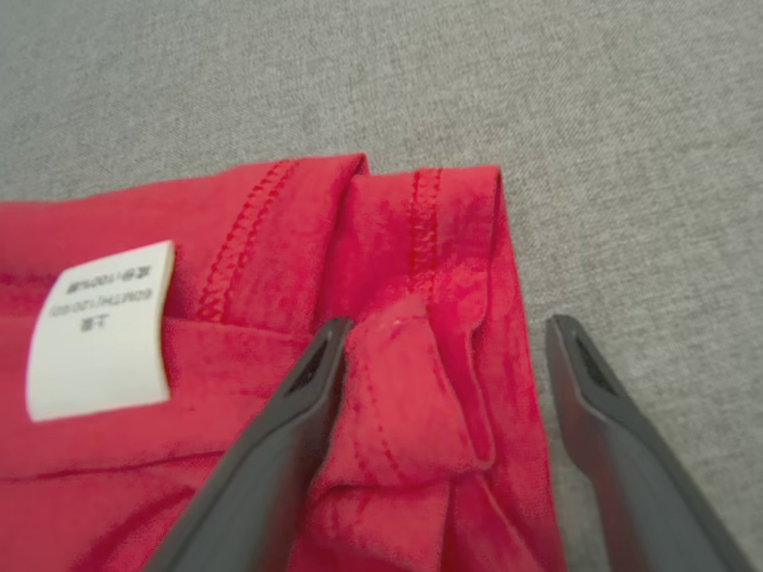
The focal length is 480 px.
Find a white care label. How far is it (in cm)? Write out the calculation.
Position in the image: (101, 330)
Endpoints: (96, 412), (102, 258)
Apparent size = √((102 - 96)² + (412 - 258)²) = 154 px
True size ≈ 2.9 cm
Distance = focal length · true size / apparent size = 480 · 2.9 / 154 = 9.0 cm
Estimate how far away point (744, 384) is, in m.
0.084
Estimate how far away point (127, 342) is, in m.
0.083
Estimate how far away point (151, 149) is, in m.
0.133
